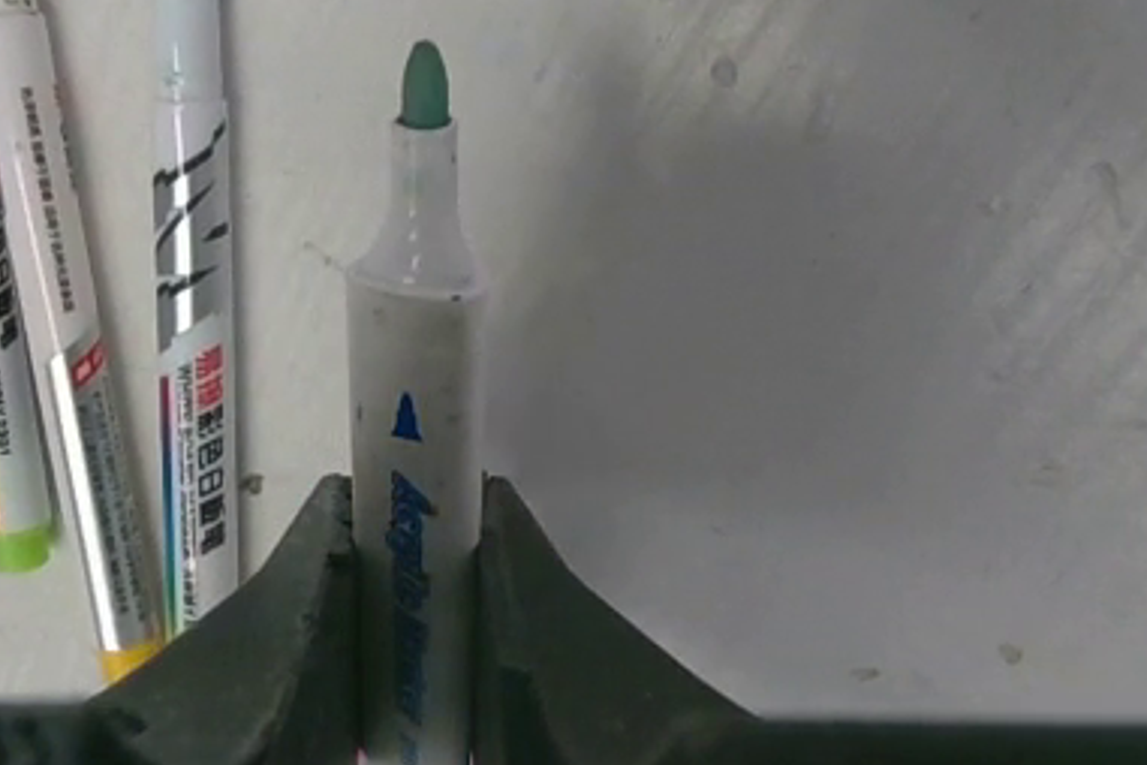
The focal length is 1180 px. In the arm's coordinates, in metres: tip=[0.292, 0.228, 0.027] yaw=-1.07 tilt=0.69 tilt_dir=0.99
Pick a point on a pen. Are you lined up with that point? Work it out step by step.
Pen: at (422, 236)
Going straight down, the gripper lands at: (447, 476)
Error right in the picture: about 0.012 m, ignoring height (the point only appears left of the landing spot because of the viewpoint)
Error up in the picture: about 0.040 m
Picture right, in the arm's axes = (cos(yaw), sin(yaw)) = (cos(-1.07), sin(-1.07)) = (0.480, -0.877)
Picture up, in the arm's axes = (-sin(yaw), cos(yaw)) = (0.877, 0.480)
Move = error right * picture right + error up * picture up = 0.012 * (0.480, -0.877) + 0.040 * (0.877, 0.480) = (0.041, 0.009) m
New position = tip + move = (0.292, 0.228) + (0.041, 0.009) = (0.333, 0.237) m
Length of the move = sqrt(0.041^2 + 0.009^2) = 0.042 m
Lined up (within 0.02 m)? 0.042 >= 0.02, so no
